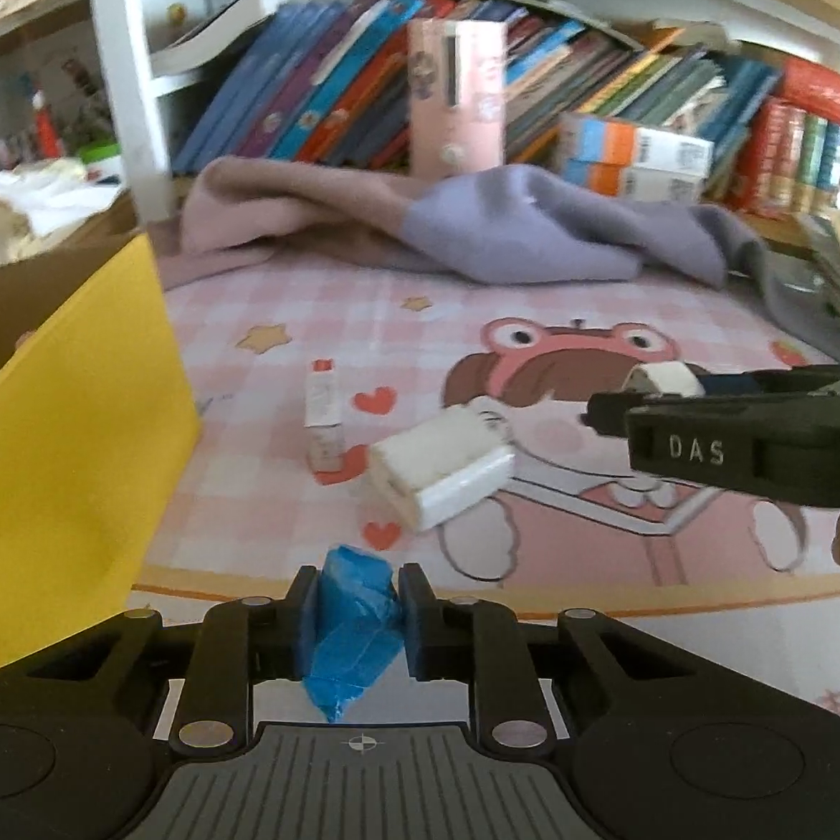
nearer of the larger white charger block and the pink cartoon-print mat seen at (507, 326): the larger white charger block
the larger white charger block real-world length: 64 millimeters
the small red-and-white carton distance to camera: 247 millimeters
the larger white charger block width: 44 millimeters
